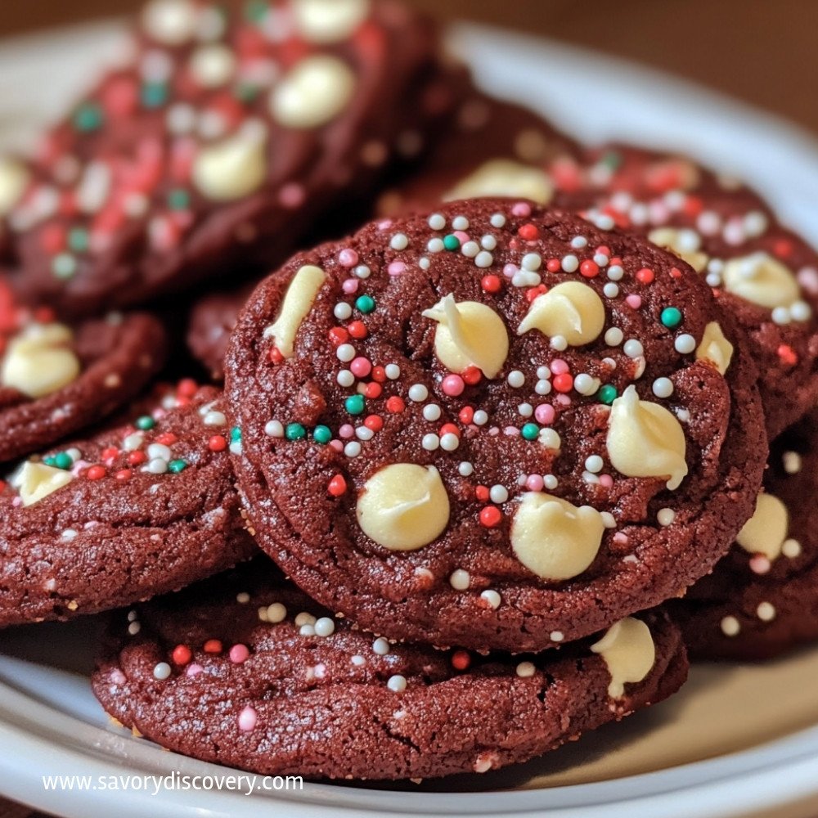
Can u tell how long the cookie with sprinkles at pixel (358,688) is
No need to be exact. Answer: Approx. 73 mm.
